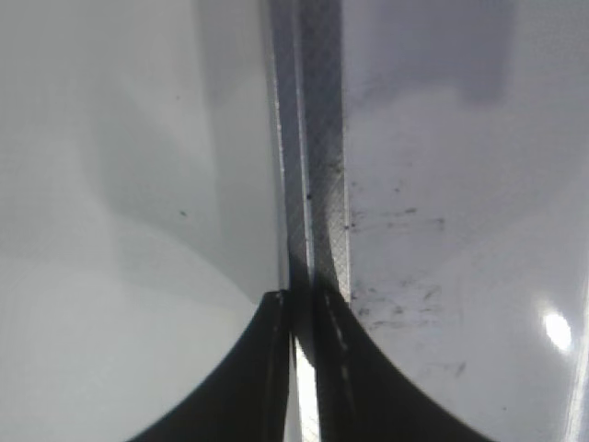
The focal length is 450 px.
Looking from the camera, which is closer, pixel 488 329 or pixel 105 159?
pixel 105 159

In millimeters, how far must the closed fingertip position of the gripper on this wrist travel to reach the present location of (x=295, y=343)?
12

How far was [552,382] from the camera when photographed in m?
0.143

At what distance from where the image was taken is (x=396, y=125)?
0.112 m

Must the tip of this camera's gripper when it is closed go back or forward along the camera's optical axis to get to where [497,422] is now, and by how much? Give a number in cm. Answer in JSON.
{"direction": "forward", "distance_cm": 2.5}

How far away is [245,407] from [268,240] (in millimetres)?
58

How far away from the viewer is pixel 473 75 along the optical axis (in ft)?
0.363

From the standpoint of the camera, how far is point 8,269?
115 mm

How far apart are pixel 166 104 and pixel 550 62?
9.4 cm

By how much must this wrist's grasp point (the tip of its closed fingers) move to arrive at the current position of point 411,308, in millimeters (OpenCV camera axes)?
(31, -3, 8)

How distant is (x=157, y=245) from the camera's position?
11.8 centimetres

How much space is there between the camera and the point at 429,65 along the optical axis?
0.357 ft

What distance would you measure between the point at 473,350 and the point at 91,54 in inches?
5.07

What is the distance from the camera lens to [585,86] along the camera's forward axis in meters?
0.115

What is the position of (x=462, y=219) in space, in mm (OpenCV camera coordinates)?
(45, 4, 122)

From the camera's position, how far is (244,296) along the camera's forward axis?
12.7cm

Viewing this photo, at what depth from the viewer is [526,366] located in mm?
139

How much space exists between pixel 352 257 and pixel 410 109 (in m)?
0.041

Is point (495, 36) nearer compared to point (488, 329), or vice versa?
point (495, 36)

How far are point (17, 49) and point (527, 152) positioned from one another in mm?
124

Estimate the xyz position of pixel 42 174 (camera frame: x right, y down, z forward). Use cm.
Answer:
(-6.0, -0.7, 10.9)

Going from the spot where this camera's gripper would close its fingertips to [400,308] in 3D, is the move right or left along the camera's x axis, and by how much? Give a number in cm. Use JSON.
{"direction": "right", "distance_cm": 2.8}

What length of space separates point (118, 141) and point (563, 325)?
0.444ft

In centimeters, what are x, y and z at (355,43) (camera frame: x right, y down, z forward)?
(1.4, -3.8, 10.6)
